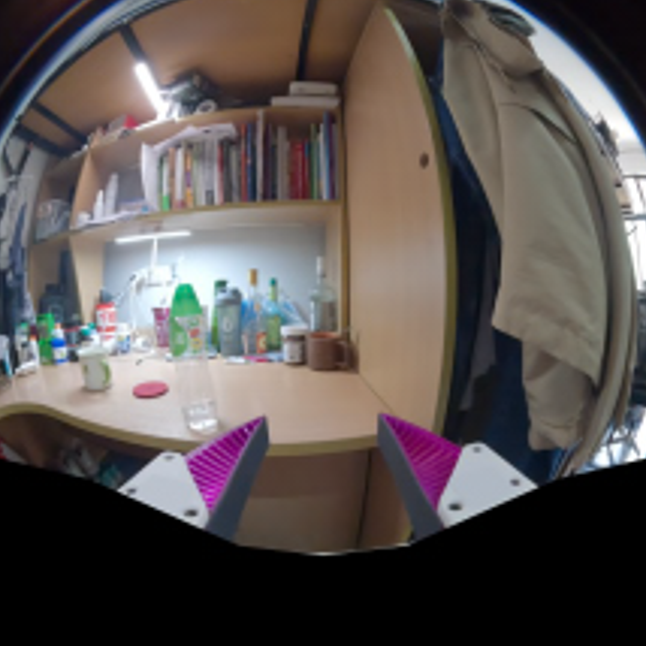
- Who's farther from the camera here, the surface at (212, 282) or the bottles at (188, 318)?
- the surface at (212, 282)
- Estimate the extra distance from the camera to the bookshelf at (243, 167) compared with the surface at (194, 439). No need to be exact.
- roughly 323mm
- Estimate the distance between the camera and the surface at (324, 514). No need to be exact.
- roughly 573mm
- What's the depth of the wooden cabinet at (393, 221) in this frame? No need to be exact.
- roughly 422mm
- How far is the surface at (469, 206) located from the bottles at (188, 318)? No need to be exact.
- roughly 410mm
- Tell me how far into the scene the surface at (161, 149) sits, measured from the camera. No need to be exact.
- roughly 604mm
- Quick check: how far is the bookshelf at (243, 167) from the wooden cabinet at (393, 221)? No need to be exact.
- roughly 520mm
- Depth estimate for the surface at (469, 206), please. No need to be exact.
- roughly 274mm
